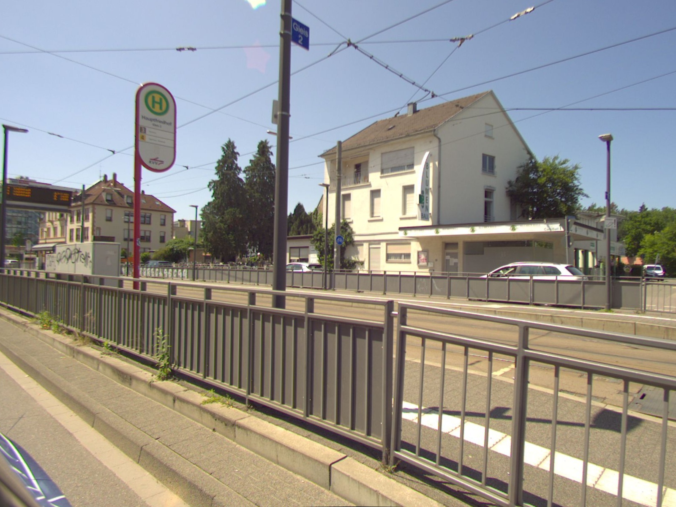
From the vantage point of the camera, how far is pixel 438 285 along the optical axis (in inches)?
585

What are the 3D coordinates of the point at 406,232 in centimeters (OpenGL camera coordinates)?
(434, 128, -2651)

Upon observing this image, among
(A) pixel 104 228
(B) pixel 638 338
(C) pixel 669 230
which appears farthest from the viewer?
(A) pixel 104 228

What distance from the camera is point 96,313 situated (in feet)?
19.5

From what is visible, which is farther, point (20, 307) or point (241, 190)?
point (241, 190)

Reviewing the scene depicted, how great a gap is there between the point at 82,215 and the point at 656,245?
277 feet

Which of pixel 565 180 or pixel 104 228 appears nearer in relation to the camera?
pixel 565 180

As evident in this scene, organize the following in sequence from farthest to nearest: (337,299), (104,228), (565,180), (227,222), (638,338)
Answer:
1. (104,228)
2. (227,222)
3. (565,180)
4. (337,299)
5. (638,338)

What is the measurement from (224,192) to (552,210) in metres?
35.8

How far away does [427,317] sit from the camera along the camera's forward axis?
38.2 feet

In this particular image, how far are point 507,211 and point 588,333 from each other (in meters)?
24.7

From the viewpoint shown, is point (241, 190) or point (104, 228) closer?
point (241, 190)

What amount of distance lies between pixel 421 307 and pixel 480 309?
1793 millimetres

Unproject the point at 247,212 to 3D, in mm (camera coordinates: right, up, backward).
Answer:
(-11238, 5007, -53133)

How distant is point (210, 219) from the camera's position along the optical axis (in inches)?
1919

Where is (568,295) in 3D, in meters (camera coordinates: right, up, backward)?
(6.64, -1.17, -11.89)

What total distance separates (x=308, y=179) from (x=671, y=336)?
20001 mm

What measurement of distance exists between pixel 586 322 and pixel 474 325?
2.44 meters

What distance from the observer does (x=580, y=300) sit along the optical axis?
1167cm

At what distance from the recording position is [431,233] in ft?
82.8

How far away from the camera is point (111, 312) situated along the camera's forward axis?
219 inches

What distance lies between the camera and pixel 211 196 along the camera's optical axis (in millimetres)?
51608

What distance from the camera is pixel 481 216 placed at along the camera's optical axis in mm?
30055
